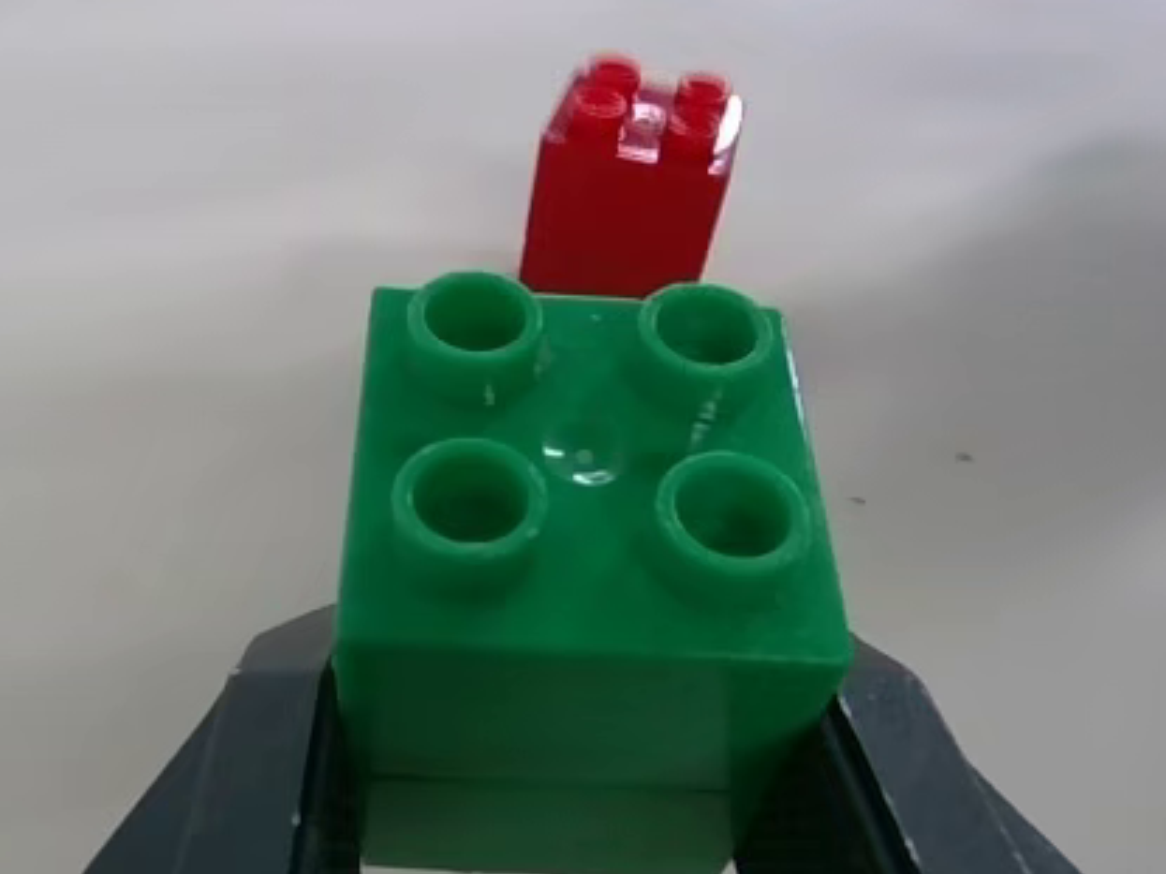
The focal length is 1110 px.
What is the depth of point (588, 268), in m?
0.196
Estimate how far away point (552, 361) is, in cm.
8.6
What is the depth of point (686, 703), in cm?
7.4
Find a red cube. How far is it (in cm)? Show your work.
Pixel: (633, 170)
Edge pixels: (537, 165), (719, 202)
Span in pixels = sqrt((719 - 537)**2 + (202 - 165)**2) = 186 px
Actual span ~ 3.1 cm
Distance from the camera = focal length * actual span / span in pixels = 1110 * 3.1 / 186 = 18.5 cm
